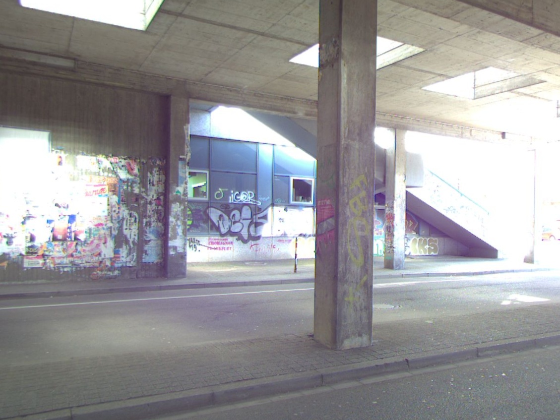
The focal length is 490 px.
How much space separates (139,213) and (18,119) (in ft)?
10.5

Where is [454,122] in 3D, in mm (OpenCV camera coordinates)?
(6155, -2995, 16746)

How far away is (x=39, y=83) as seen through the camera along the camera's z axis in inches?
461

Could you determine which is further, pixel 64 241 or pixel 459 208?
pixel 459 208

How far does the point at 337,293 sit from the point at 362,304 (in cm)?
342

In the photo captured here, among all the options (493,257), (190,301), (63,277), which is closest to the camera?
(190,301)

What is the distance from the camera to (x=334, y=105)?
206 inches

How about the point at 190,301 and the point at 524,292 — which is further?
the point at 524,292

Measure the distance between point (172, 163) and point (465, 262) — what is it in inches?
421

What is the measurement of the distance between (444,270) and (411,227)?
18.2 ft

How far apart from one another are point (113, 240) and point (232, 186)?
5.66 meters

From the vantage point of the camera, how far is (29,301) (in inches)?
364

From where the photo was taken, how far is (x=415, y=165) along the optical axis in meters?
16.8

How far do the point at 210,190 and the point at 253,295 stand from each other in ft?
25.3

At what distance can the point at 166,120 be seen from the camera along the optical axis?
1261 cm

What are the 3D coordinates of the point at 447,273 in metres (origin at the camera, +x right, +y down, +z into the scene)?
(5.06, 1.84, 14.22)

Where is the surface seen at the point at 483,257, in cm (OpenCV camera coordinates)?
(821, 183, 1888)

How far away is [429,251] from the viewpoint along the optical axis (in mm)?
20299

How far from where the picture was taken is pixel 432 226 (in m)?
21.0

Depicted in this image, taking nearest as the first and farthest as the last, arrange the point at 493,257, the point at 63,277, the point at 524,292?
the point at 524,292, the point at 63,277, the point at 493,257

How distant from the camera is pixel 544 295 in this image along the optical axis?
933cm

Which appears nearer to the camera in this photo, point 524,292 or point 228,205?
point 524,292

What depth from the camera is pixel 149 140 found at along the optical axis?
41.5 ft
